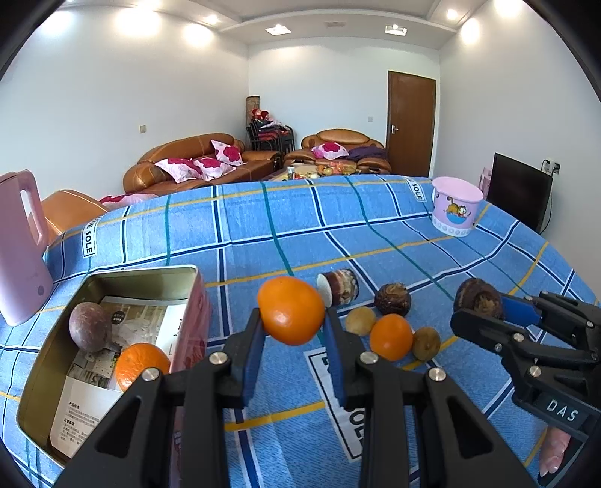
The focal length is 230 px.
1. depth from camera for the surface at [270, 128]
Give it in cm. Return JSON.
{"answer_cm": 339.9}
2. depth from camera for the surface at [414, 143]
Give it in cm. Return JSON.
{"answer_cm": 334.6}
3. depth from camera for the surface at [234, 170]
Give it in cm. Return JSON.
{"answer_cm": 250.0}
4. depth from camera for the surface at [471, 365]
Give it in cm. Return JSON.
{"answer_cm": 14.0}
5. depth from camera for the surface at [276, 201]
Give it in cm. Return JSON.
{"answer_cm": 34.5}
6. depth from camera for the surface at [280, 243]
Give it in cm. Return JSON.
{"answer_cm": 32.0}
